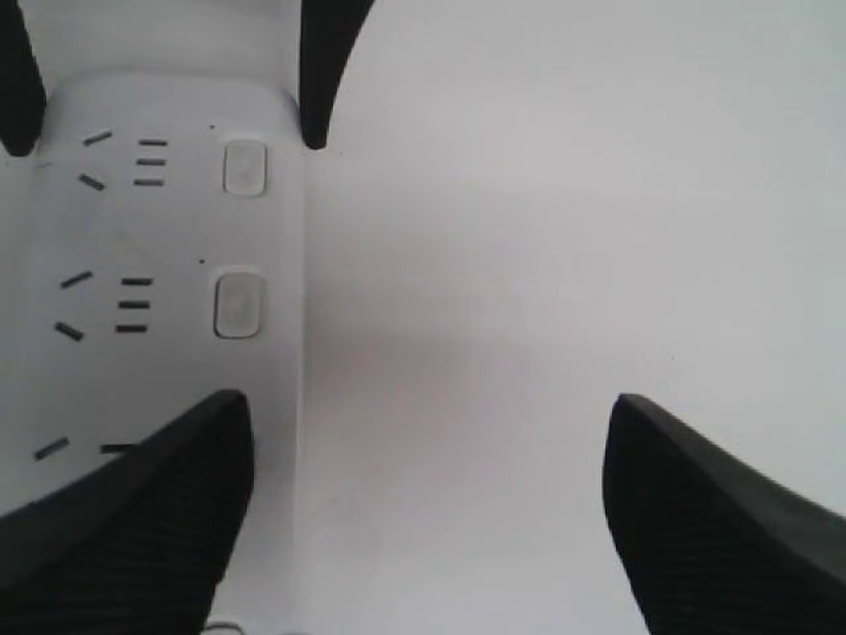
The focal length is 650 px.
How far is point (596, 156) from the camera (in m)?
0.233
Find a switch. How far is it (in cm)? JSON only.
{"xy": [239, 291], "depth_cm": 17.1}
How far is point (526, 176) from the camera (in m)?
0.226
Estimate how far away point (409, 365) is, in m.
0.197
